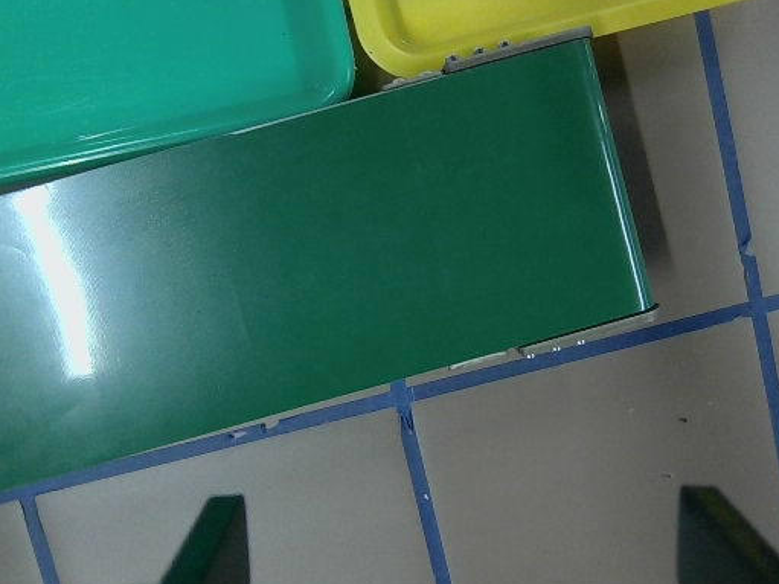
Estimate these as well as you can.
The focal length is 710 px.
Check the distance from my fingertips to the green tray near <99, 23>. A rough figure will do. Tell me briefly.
38 cm from the fingertips.
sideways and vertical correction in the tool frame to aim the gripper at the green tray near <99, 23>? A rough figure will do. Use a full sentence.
It's 20 cm to the left and 16 cm up in the gripper's frame.
